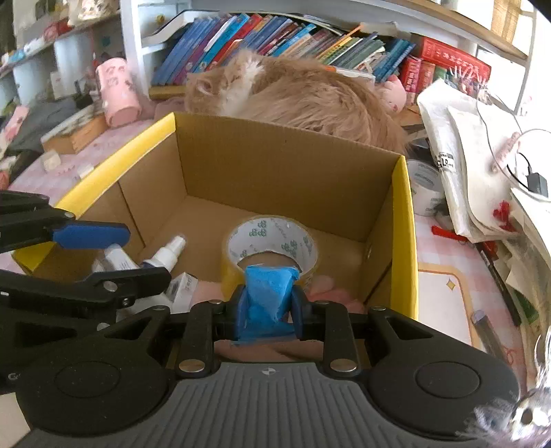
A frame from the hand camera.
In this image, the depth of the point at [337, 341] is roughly 6.8 centimeters.
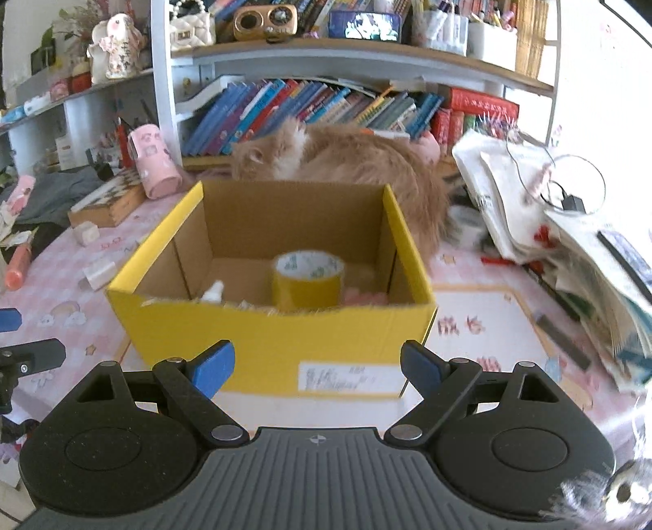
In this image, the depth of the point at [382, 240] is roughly 36.6 centimeters.
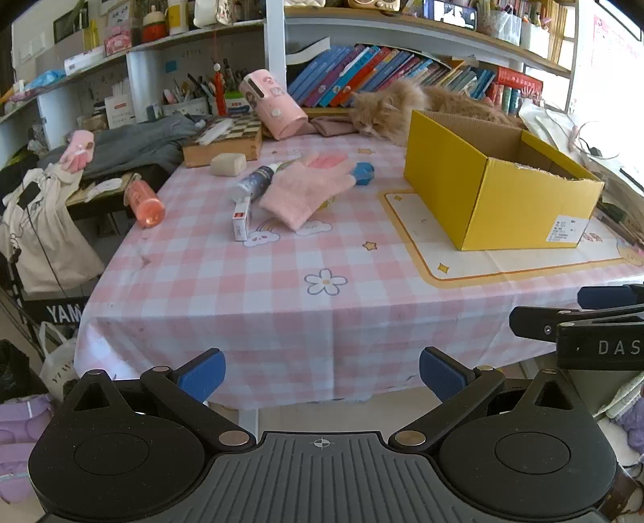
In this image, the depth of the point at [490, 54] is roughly 72.9 centimeters.
